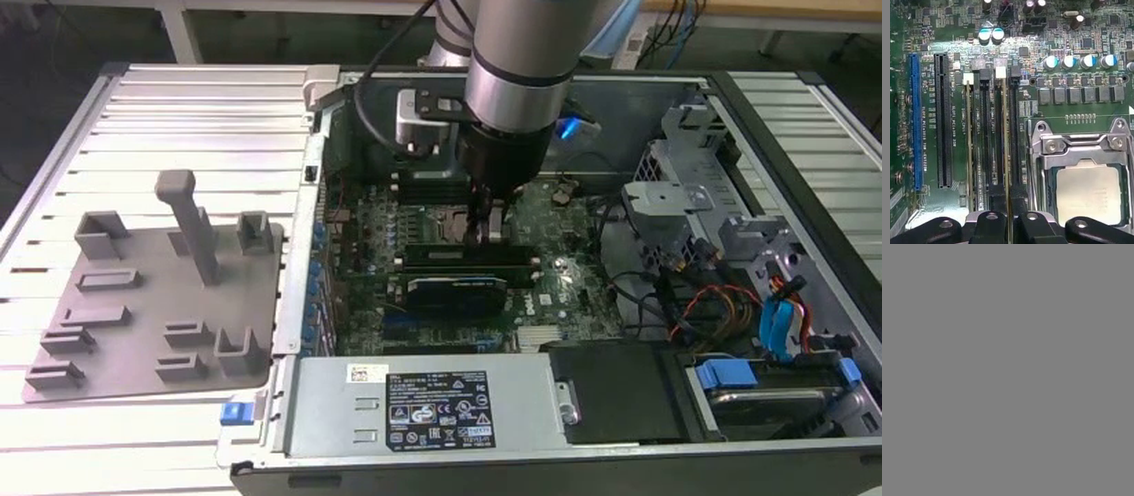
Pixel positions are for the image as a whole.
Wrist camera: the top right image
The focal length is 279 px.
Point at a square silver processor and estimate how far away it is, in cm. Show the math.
Location: (1089, 193)
Edges: (1056, 193), (1120, 191)
Apparent size = sqrt((1120 - 1056)**2 + (193 - 191)**2) = 64 px
Real size ~ 4.4 cm
Distance = focal length * real size / apparent size = 279 * 4.4 / 64 = 19.2 cm
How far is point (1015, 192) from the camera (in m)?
0.150
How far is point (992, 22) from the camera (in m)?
0.197
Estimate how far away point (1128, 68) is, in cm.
19.6
